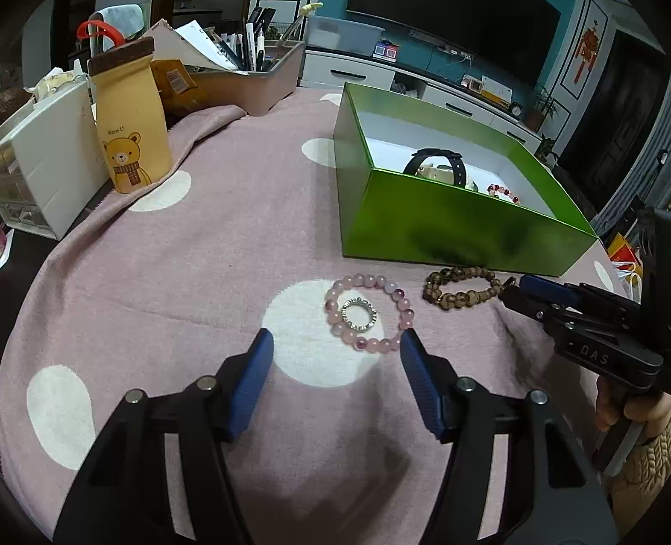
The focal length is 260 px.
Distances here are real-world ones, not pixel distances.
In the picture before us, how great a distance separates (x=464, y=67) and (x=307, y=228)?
2.27 meters

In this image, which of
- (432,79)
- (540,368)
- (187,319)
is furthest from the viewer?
(432,79)

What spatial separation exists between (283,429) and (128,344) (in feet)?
0.34

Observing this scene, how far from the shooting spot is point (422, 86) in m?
1.43

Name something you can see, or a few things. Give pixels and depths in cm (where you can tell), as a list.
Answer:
- pink bead bracelet (369, 312)
- yellow bear-print bottle (133, 122): 14.2 cm
- pink polka-dot tablecloth (207, 250): 16.7 cm
- brown wooden bead bracelet (461, 287)
- green box (443, 225): 16.3 cm

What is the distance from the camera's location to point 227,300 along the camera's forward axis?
0.15m

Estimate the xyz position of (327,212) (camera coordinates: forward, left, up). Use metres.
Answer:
(0.212, 0.007, 0.049)

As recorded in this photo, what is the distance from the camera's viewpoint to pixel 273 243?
0.598 ft

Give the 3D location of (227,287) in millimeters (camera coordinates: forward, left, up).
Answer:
(155, 68, -10)

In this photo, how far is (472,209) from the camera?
15.0 cm

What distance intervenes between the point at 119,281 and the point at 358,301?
167mm

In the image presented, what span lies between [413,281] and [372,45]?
1.81 meters

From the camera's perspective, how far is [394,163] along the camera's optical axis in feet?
0.93

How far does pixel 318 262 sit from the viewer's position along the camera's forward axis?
0.592 ft

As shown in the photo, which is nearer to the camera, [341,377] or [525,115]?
[341,377]

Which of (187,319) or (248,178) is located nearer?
(187,319)

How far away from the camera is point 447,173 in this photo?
0.26 m

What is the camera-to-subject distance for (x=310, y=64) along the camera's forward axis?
1309 mm
